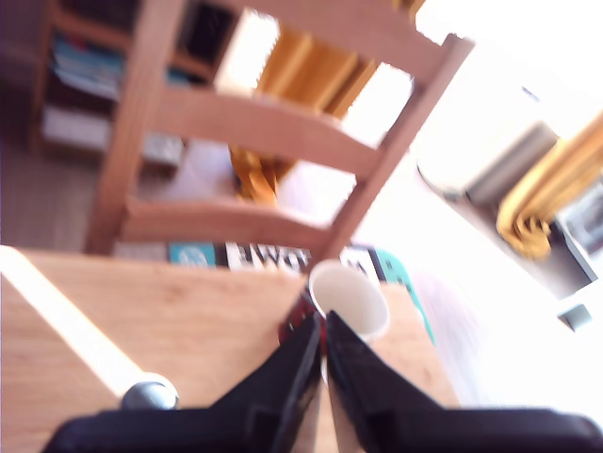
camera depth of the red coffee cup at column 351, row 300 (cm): 41.7
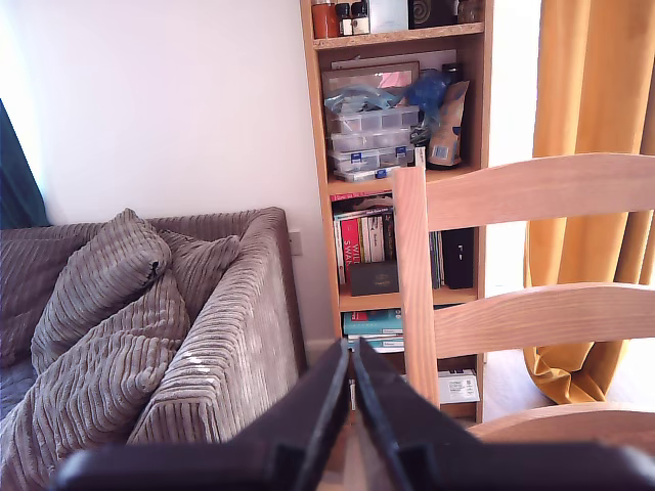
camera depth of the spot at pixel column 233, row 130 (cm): 145.2
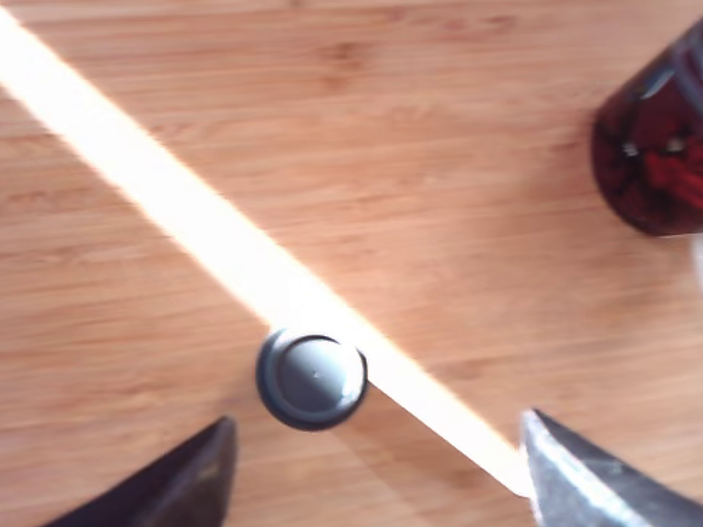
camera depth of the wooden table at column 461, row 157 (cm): 25.9
